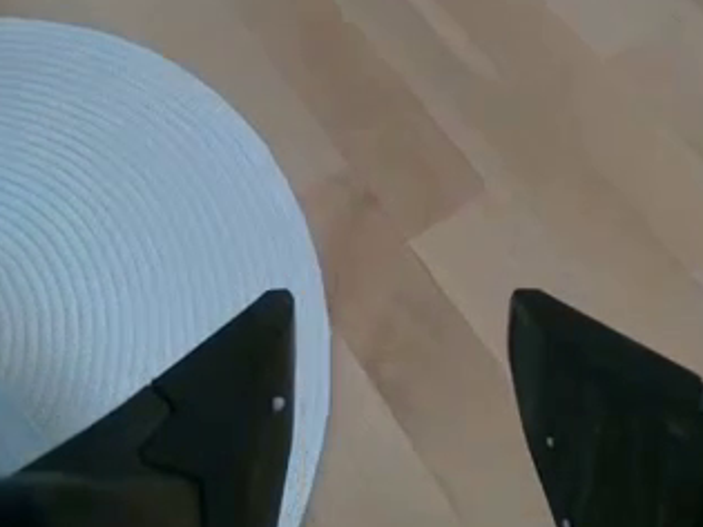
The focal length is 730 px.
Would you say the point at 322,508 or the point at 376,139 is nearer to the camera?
the point at 322,508

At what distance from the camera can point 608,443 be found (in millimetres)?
77

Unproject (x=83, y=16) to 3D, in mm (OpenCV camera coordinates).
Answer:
(-145, -133, 378)

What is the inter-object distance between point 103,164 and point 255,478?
0.291m

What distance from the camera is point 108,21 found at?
0.377m

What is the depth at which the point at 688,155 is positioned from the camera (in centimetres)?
34.0

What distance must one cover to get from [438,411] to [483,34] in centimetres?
19.7

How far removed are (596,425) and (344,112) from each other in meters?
0.289

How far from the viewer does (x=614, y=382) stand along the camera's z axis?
0.245 ft

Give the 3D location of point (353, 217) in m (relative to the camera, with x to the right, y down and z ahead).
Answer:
(0.001, -0.021, 0.330)

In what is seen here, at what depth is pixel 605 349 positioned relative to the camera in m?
0.083

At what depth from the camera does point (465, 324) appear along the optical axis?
1.014 feet

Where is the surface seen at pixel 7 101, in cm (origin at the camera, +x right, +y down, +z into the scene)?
(-17.2, -8.1, 35.2)

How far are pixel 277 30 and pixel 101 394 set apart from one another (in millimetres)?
202

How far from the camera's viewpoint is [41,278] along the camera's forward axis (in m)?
0.315

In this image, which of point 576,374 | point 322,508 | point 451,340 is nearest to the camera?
point 576,374

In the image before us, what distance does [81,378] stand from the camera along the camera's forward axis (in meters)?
0.298

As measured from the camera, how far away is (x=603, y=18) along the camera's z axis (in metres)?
0.374

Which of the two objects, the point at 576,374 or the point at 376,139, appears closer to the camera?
the point at 576,374

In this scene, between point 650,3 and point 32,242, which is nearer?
point 32,242

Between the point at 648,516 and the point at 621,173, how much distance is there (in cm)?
29.2

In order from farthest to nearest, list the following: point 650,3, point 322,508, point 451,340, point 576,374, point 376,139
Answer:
point 650,3
point 376,139
point 451,340
point 322,508
point 576,374
